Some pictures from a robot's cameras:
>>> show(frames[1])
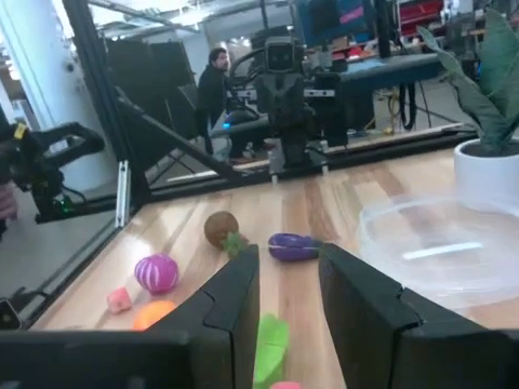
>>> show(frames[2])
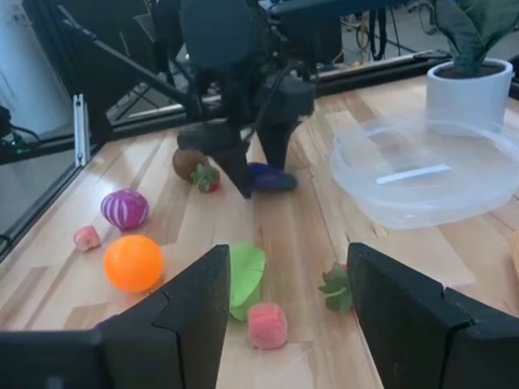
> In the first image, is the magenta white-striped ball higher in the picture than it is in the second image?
No
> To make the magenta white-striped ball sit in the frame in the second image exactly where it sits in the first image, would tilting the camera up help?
Yes
